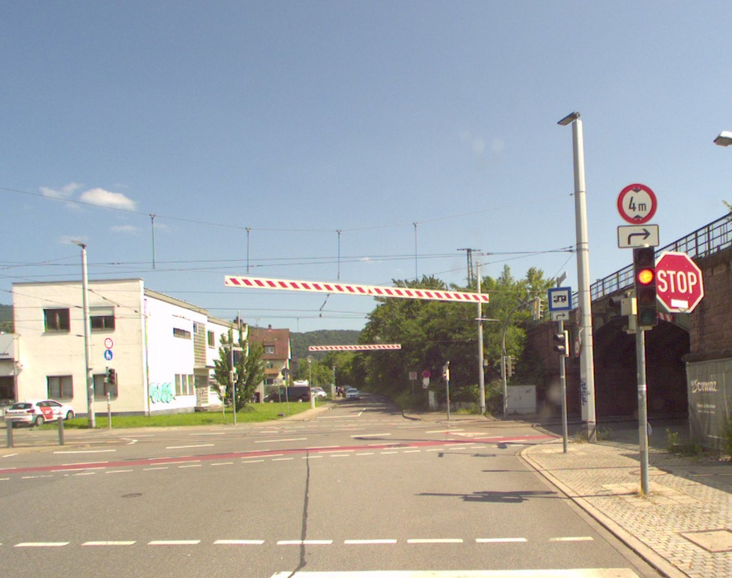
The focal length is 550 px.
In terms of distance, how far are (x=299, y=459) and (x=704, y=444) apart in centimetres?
945

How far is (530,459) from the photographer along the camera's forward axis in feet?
39.9

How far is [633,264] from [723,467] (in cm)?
430

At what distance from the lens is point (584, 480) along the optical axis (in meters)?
8.64

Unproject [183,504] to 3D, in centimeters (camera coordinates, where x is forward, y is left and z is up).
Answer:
(802, 263, -311)

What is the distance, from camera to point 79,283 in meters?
38.5

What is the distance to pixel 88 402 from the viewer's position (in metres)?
37.2

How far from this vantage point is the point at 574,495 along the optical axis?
7.49m

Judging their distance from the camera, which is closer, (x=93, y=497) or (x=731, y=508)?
(x=731, y=508)

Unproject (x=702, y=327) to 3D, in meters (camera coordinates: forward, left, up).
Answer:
(17.55, -11.45, -1.20)

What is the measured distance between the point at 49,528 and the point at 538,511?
6017mm

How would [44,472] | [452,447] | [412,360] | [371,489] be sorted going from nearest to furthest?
[371,489] < [44,472] < [452,447] < [412,360]

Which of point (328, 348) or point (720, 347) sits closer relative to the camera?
point (720, 347)

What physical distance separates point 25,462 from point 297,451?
22.3 feet

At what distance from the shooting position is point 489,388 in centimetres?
3527

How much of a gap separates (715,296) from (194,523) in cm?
1714

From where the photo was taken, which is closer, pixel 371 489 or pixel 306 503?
pixel 306 503

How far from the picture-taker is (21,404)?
108 ft

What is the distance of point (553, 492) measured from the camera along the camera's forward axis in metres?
7.82

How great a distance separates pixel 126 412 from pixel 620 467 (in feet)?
111

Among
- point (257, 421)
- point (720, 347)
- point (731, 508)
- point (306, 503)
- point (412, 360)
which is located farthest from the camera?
point (412, 360)

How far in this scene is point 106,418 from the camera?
114ft

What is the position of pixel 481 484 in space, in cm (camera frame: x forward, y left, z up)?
(900, -201, -332)
